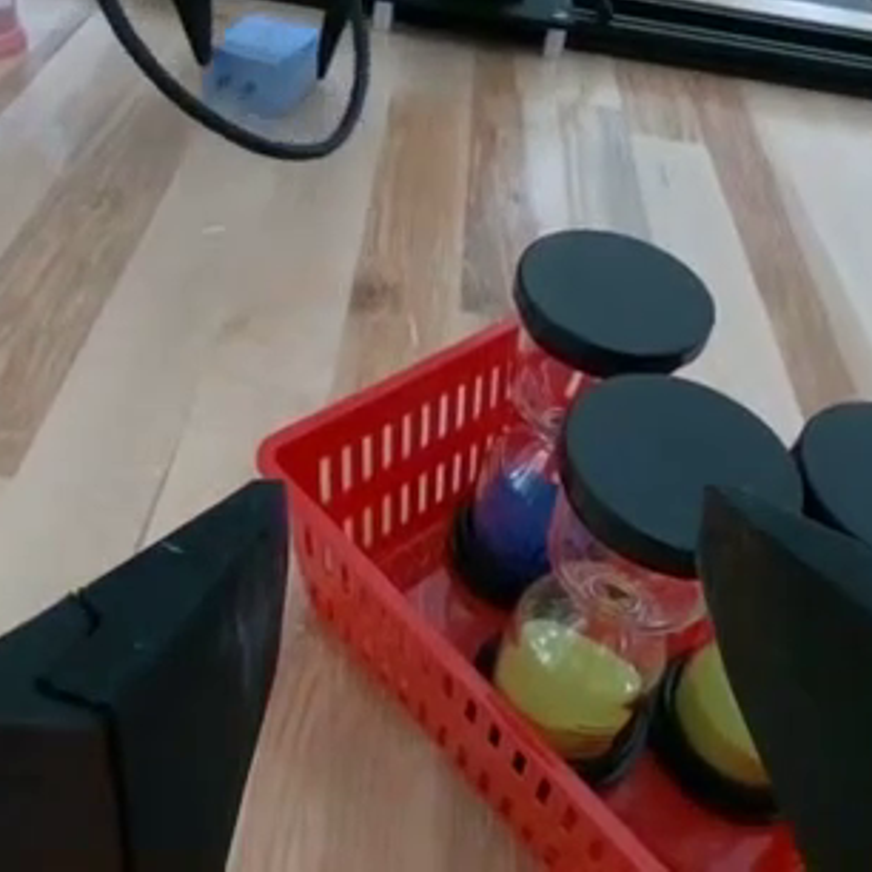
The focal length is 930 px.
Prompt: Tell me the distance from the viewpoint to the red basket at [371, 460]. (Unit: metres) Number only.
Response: 0.251

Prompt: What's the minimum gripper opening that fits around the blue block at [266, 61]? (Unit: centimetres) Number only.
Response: 5.4

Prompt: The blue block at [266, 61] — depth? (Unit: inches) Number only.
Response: 17.7

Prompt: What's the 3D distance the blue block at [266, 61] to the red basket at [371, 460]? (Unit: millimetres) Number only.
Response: 269

